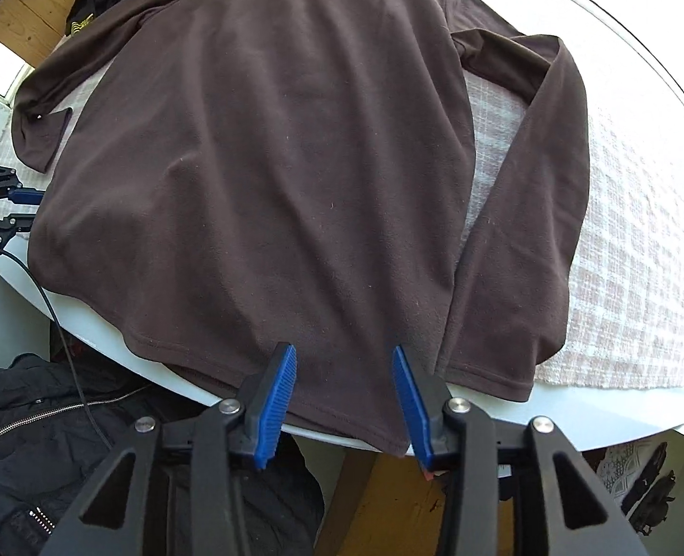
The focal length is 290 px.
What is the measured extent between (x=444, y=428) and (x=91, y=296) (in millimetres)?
252

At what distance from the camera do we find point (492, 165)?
19.6 cm

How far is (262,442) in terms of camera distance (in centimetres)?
6.9

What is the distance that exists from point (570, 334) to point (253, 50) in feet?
1.153

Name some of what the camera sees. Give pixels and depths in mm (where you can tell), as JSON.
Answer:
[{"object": "black zipped jacket", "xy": [23, 419]}, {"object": "shirt", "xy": [285, 171], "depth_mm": 172}, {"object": "black cable", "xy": [55, 319]}]

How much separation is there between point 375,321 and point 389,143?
11.3cm

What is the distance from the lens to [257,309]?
0.565 ft

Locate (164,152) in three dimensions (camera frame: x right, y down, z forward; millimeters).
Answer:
(-128, -92, 171)

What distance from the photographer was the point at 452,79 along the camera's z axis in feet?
0.575

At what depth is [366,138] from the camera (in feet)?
0.570

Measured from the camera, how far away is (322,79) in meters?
0.174

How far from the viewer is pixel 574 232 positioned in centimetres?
17.6

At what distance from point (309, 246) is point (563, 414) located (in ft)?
0.903

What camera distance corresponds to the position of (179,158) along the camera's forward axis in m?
0.166

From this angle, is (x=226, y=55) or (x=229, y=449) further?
(x=226, y=55)

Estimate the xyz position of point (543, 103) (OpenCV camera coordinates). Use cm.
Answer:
(17.1, -14.8, 17.3)
